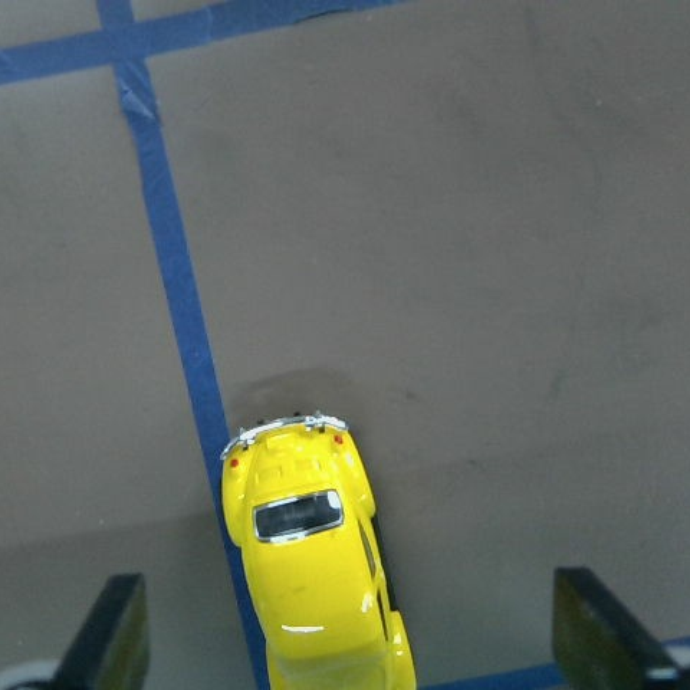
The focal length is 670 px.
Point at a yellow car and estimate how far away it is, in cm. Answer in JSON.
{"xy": [298, 496], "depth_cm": 19.0}
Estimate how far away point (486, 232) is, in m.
0.209
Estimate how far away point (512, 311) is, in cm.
21.4
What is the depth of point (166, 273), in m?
0.211
